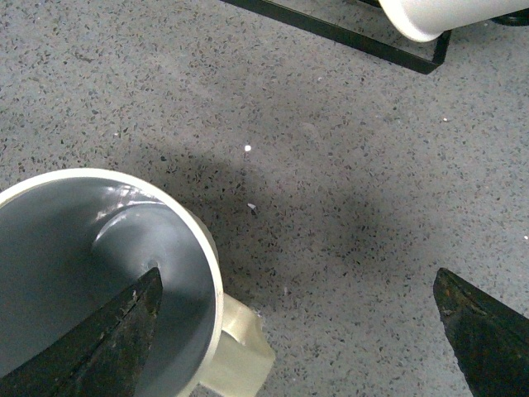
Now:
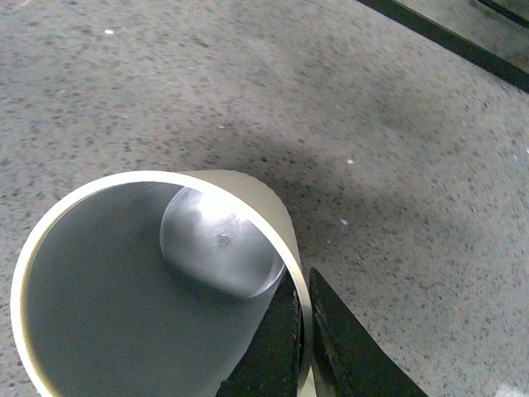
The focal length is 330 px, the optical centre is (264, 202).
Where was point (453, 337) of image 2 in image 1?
[377, 298]
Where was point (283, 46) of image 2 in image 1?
[164, 52]
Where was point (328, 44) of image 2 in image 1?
[207, 44]
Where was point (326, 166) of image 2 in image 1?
[225, 155]
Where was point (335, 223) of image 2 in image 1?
[243, 208]
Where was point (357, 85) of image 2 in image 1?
[241, 77]
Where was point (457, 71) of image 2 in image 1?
[331, 53]
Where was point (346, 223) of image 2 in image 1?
[254, 206]
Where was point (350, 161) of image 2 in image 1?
[246, 147]
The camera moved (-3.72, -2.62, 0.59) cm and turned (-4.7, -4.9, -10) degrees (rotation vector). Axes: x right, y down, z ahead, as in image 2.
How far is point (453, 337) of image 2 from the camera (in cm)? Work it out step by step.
Same point in image 1: (377, 298)
Lens distortion: small
With the camera's turn undone = (377, 298) rotated by (4.7, 4.9, 10) degrees = (390, 292)
Parallax in x = 390 - 453 = -63 px
Pixels from centre = 390 - 264 = 126 px
Depth = (focal length · move right - pixels from centre · move ahead) / parallax = (330 · (-3.72) - 126 · 0.59) / (-63) = (-1227.6 - 74.34) / (-63) = -1301.94 / (-63) = 20.7 cm
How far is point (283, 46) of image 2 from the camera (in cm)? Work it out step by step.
Same point in image 1: (164, 52)
Lens distortion: small
With the camera's turn undone = (164, 52) rotated by (4.7, 4.9, 10) degrees = (221, 8)
Parallax in x = 221 - 283 = -62 px
Pixels from centre = 221 - 264 = -43 px
Depth = (focal length · move right - pixels from centre · move ahead) / parallax = (330 · (-3.72) - (-43) · 0.59) / (-62) = (-1227.6 - (-25.37)) / (-62) = -1202.23 / (-62) = 19.4 cm
